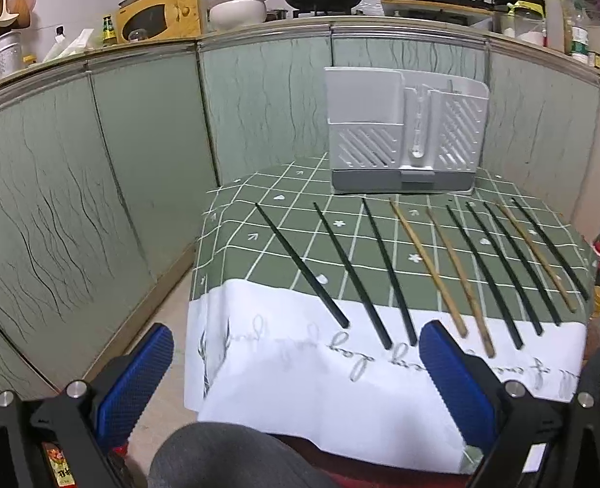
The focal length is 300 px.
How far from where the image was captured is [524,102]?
0.600 meters

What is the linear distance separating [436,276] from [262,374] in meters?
0.195

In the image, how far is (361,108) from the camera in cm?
37.9

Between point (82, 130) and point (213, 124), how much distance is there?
1.714 feet

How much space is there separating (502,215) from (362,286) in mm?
281

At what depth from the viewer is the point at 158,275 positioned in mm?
846

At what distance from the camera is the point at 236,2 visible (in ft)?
2.228

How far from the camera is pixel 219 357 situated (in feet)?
0.870

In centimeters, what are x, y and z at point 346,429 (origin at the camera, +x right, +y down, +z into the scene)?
(3.6, 14.1, 19.4)

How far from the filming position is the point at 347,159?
40.9 centimetres

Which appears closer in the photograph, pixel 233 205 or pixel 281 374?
pixel 281 374

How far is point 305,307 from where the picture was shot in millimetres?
267

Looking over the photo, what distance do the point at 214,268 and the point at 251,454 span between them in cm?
22.9

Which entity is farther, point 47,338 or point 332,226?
point 47,338

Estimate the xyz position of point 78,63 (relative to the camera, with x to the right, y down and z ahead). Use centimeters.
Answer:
(-48.5, -40.0, 42.8)

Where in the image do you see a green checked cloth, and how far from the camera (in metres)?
(343, 232), 0.359 metres

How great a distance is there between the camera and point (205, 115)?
3.107 ft

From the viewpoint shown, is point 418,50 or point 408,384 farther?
point 418,50

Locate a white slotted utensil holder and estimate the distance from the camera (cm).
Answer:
[404,138], 38.6 cm
